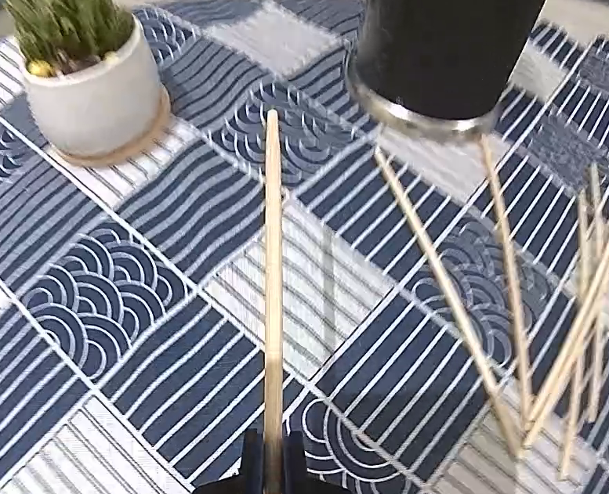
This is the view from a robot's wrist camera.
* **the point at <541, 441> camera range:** 0.22 m
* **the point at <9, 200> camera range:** 0.26 m
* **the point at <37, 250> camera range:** 0.25 m
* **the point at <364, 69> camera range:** 0.31 m
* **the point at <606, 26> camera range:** 0.45 m
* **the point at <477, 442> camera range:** 0.22 m
